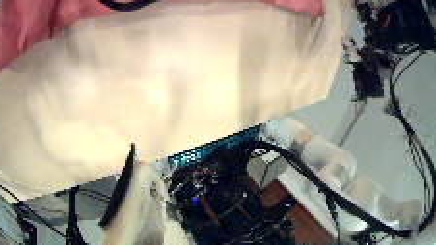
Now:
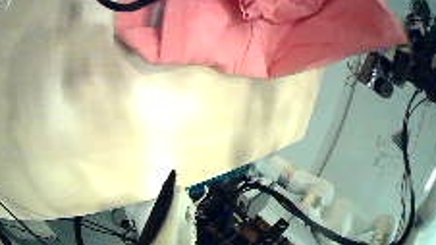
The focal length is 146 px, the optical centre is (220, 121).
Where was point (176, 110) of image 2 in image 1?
[138, 64]
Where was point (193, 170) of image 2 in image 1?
[180, 134]
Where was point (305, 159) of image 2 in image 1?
[326, 126]
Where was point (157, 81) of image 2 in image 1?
[107, 35]
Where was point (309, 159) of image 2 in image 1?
[330, 127]
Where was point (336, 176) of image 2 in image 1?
[360, 145]
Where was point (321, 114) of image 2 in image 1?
[347, 74]
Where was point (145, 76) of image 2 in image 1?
[93, 32]
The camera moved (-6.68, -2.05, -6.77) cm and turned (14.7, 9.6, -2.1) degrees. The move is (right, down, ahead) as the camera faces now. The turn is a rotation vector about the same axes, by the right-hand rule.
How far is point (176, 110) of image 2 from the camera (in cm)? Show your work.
In image 1: (138, 64)
Lens distortion: too large to triangulate
Depth ~ 23.8 cm
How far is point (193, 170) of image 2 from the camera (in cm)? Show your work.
In image 1: (180, 134)
Lens distortion: small
With the camera's turn undone = (180, 134) rotated by (-14.7, -9.6, 2.1) degrees = (147, 174)
Parallax in x = 147 - 193 = -46 px
Pixels from centre = 147 - 220 = -73 px
Depth = (focal length * move right - pixels from centre * move ahead) / parallax = (146 * (-6.68) - (-73) * (-6.77)) / (-46) = (-975.28 - 494.21) / (-46) = -1469.49 / (-46) = 31.9 cm
